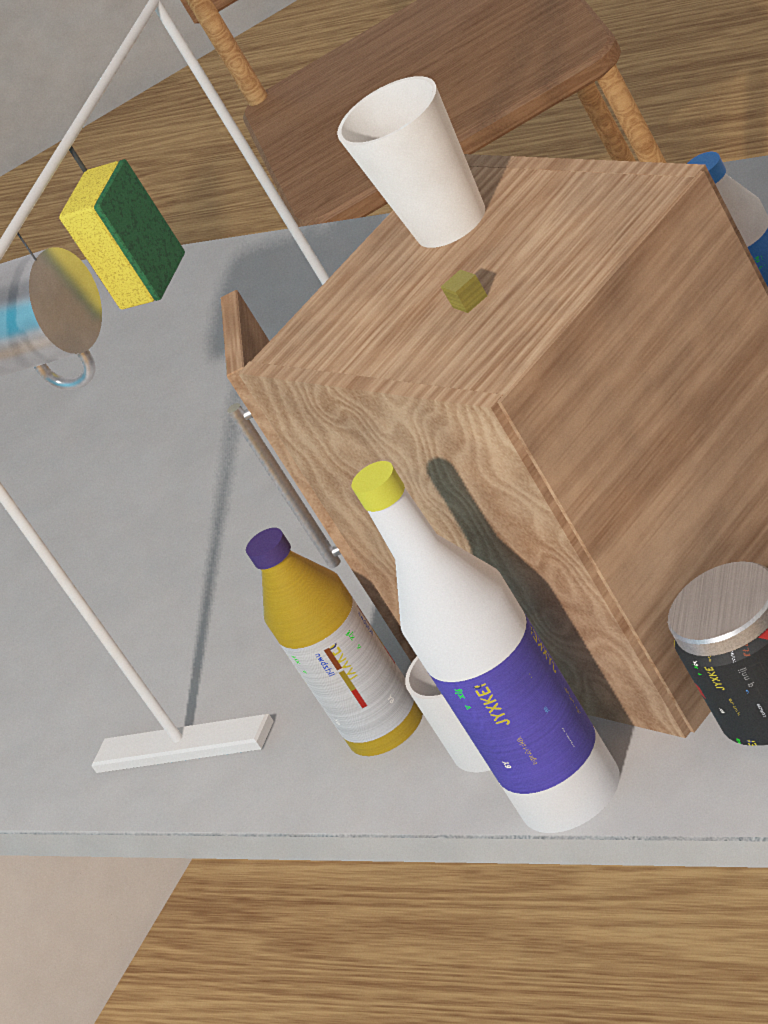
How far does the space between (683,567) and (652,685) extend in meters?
0.08

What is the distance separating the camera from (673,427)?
6.580ft

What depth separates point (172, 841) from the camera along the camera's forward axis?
7.435ft

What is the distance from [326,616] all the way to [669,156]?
2178 millimetres

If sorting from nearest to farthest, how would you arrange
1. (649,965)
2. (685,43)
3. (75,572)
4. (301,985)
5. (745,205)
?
(745,205)
(75,572)
(649,965)
(301,985)
(685,43)

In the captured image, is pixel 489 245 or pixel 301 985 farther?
pixel 301 985

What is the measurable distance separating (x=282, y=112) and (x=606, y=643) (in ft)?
6.15

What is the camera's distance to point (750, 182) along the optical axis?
8.458 ft

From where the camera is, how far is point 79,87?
5232 mm

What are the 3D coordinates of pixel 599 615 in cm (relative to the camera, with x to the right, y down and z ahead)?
(14.5, 7.0, 200.6)

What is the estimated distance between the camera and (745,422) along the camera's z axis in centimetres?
205.3

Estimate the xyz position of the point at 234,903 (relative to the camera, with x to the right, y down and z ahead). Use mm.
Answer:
(-170, 444, 3376)

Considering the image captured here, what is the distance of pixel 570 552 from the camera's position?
196.8 cm

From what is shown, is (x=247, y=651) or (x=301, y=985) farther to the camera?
(x=301, y=985)

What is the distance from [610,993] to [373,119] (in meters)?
1.19

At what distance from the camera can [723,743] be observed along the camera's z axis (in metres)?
2.03

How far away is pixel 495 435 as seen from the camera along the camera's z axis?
1919 mm
